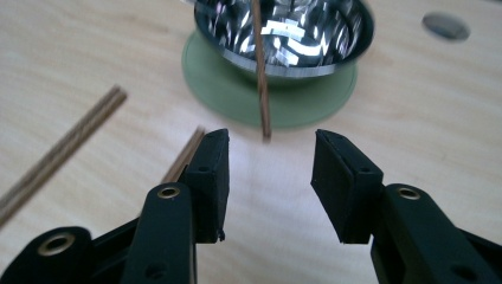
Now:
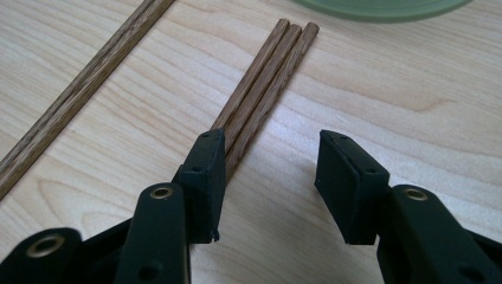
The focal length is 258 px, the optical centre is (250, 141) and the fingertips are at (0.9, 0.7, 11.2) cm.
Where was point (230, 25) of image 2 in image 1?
[162, 128]
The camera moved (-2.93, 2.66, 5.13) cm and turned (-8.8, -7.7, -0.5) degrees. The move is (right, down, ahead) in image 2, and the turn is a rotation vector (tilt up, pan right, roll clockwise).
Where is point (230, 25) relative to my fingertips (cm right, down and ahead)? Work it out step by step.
In image 1: (162, 128)
Lens distortion: small
With the camera's turn undone = (162, 128) rotated by (8.8, 7.7, 0.5) degrees = (198, 88)
Disparity in y = 88 − 25 = 63 px
Pixels from centre = 88 − 141 = -53 px
Depth = (focal length × move down − pixels from centre × move ahead) / disparity = (258 × 2.66 − (-53) × 5.13) / 63 = (686.28 − (-271.89)) / 63 = 958.17 / 63 = 15.2 cm
Right of the camera = (x − centre x) × depth / focal length = (230 − 250) × 15.2 / 258 = -1.2 cm
Down from the camera = (y − centre y) × depth / focal length = (25 − 141) × 15.2 / 258 = -6.8 cm
From the fingertips = (right, down, depth) − fingertips = (-1.2, -6.8, 15.2) − (0.9, 0.7, 11.2) = (-2.1, -7.5, 4.0) cm
Between the fingers? no
